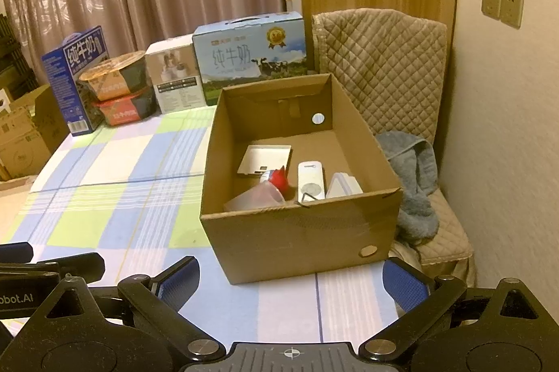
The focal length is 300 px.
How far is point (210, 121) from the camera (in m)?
0.712
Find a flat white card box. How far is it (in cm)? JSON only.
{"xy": [264, 160], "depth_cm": 56.5}
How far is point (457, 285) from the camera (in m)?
0.079
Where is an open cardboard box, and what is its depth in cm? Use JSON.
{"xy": [292, 240], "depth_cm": 32.8}
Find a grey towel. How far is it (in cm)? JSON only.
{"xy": [413, 183], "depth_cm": 83.6}
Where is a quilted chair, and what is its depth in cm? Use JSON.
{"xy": [385, 70], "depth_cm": 82.7}
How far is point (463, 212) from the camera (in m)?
0.937
